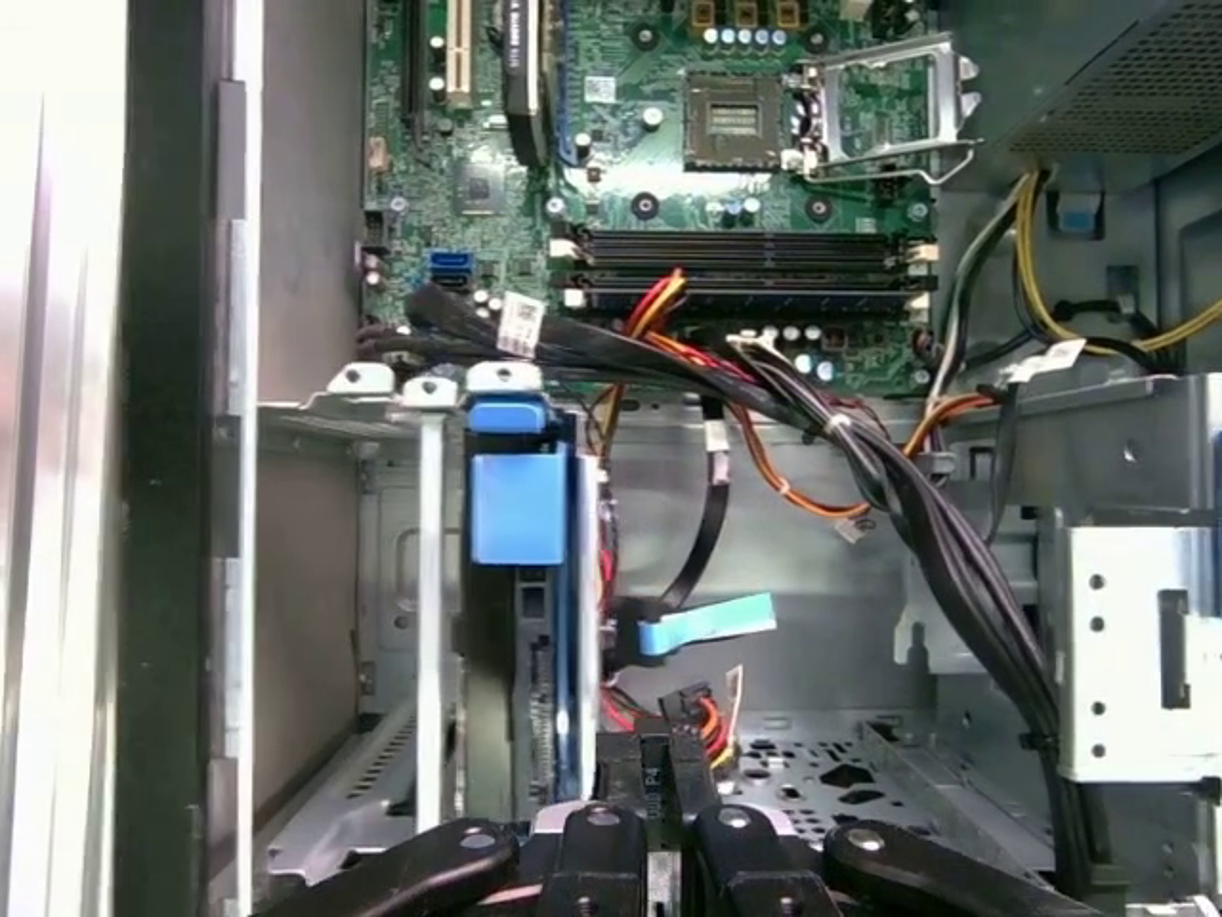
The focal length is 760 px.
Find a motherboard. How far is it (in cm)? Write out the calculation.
Pixel: (566, 151)
Edge pixels: (365, 198), (930, 198)
Apparent size = 930 - 365 = 565 px
Physical size ≈ 24.3 cm
Depth = focal length * physical size / apparent size = 760 * 24.3 / 565 = 32.7 cm
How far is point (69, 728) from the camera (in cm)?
33.1
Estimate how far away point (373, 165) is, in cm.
31.9
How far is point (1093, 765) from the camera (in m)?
0.18
